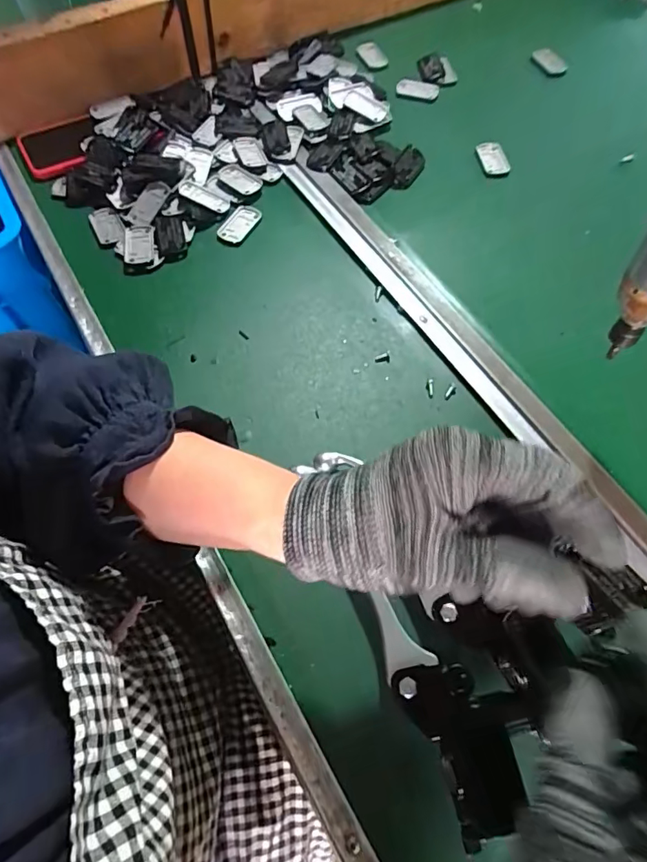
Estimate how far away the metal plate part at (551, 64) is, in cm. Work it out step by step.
Opposite edges: (536, 49), (563, 76)
True size ~ 4.7 cm
Size in the image = sqrt((563 - 536)**2 + (76 - 49)**2) = 38 px
Focal length ~ 490 px
Depth = focal length * true size / size in the image = 490 * 4.7 / 38 = 60.6 cm
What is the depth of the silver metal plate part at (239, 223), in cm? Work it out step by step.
Opposite edges: (254, 207), (223, 243)
True size ~ 4.9 cm
Size in the image = sqrt((254 - 223)**2 + (243 - 207)**2) = 48 px
Depth = focal length * true size / size in the image = 490 * 4.9 / 48 = 50.0 cm
